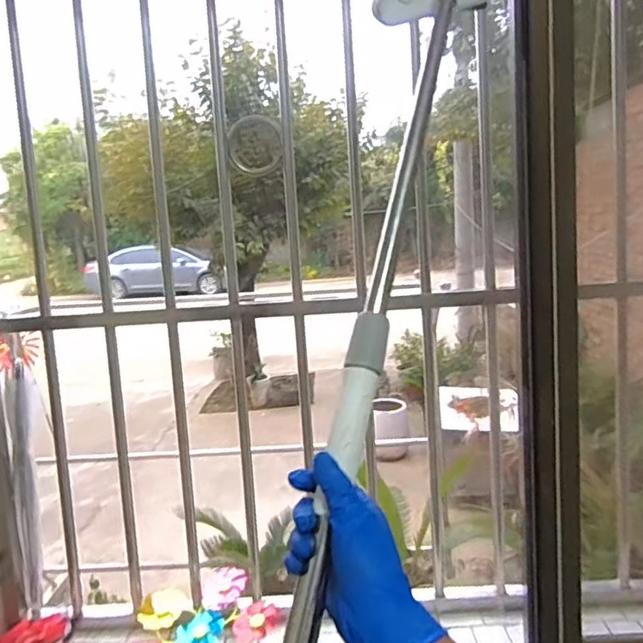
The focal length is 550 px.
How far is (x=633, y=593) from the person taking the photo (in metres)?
1.150

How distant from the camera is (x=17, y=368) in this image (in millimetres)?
1122

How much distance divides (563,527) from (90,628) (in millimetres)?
916

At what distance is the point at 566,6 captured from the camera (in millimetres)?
715

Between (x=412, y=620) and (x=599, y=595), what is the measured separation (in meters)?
0.960

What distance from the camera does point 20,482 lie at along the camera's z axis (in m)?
1.142

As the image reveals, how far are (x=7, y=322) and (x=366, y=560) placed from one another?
3.073ft

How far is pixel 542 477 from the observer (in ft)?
2.911

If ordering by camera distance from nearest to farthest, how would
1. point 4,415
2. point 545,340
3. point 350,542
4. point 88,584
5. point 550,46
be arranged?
point 350,542
point 550,46
point 545,340
point 4,415
point 88,584

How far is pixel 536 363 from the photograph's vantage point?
0.851 meters

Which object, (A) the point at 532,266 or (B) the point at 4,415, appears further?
(B) the point at 4,415

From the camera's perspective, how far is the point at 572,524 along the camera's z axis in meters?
0.890

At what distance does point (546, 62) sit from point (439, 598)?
1.014 metres

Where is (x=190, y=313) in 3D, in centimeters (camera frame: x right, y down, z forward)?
(-25.3, -2.0, 105.1)

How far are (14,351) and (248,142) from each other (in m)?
0.648

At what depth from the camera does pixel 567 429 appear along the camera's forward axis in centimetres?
84.5

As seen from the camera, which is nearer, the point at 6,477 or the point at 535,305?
the point at 535,305

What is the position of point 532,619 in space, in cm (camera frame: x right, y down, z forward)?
(34.0, 47.3, 95.1)

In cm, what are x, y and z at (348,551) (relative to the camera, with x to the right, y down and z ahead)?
(1.8, 15.7, 40.2)

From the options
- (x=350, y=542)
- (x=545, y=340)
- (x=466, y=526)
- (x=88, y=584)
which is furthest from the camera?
(x=466, y=526)

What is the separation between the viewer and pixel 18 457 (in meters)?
1.136

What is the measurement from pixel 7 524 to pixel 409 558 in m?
1.675

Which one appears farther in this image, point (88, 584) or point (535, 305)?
point (88, 584)
